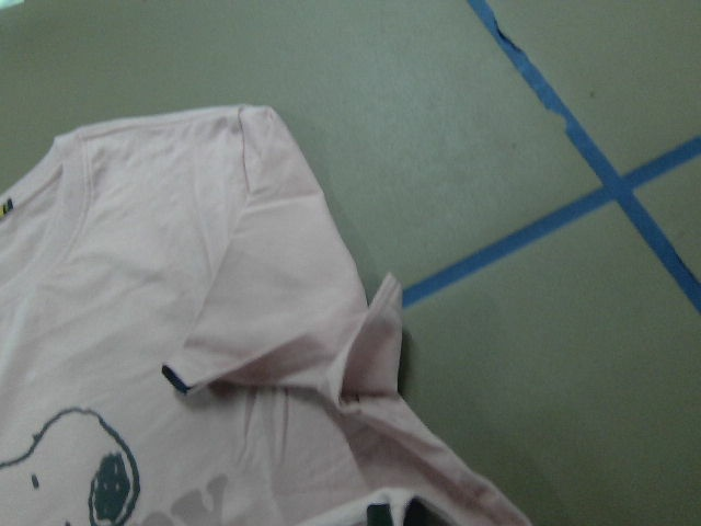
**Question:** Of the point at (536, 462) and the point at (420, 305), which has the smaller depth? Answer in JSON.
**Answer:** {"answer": "point at (536, 462)"}

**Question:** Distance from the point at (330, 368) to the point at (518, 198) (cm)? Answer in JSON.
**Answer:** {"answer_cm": 14.5}

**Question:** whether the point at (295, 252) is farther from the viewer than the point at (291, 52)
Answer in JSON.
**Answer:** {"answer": false}

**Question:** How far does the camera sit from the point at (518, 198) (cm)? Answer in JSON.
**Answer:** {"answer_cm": 29.3}

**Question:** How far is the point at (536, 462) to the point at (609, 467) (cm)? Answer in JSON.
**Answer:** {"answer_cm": 3.3}

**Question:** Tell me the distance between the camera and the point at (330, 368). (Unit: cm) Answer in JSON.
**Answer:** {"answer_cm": 27.7}

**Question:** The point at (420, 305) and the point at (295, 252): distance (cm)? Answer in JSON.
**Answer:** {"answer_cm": 8.2}

